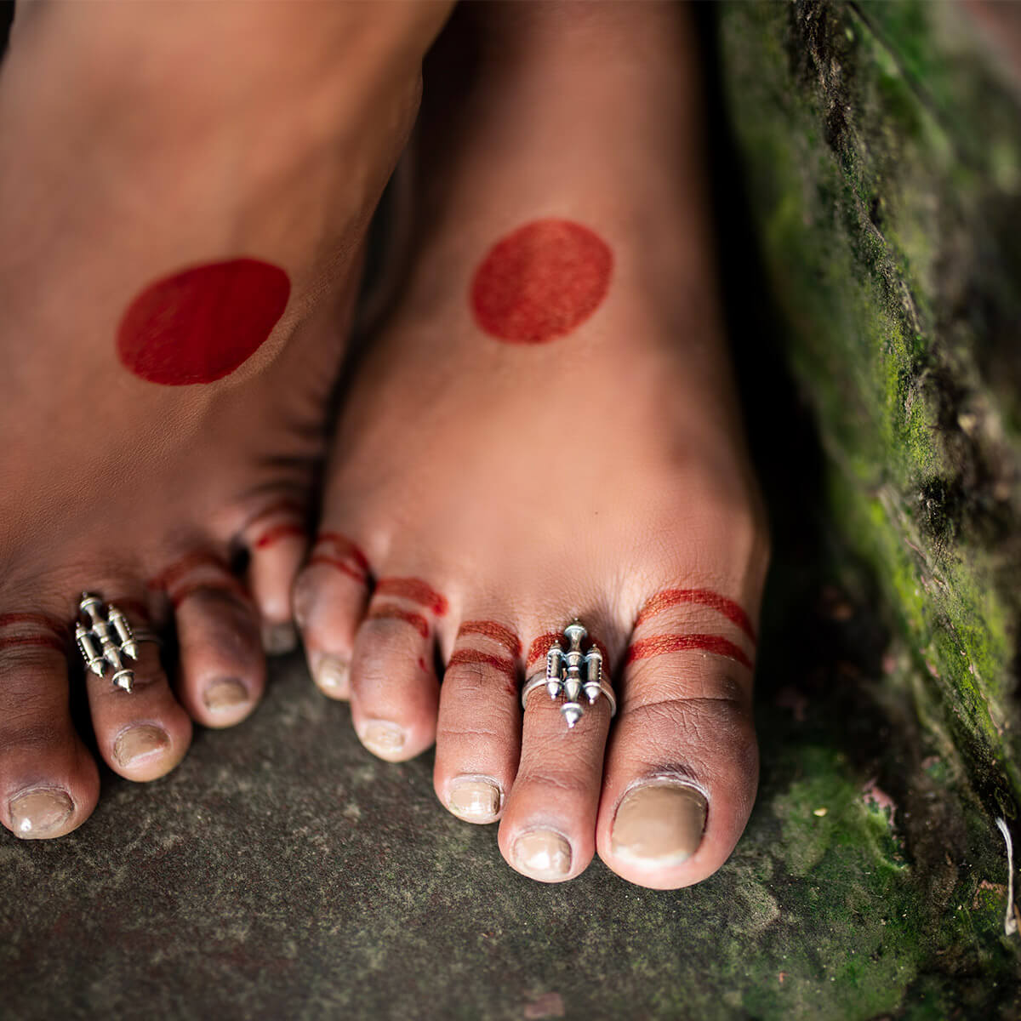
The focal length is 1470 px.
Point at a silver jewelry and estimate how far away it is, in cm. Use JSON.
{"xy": [572, 675], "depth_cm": 29.6}
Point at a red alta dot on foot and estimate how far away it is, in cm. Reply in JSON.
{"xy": [201, 322], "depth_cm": 29.1}
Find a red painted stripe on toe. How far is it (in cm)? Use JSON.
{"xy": [686, 645], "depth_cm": 29.8}
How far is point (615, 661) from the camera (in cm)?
30.8
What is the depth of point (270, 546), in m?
0.34
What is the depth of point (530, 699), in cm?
30.0
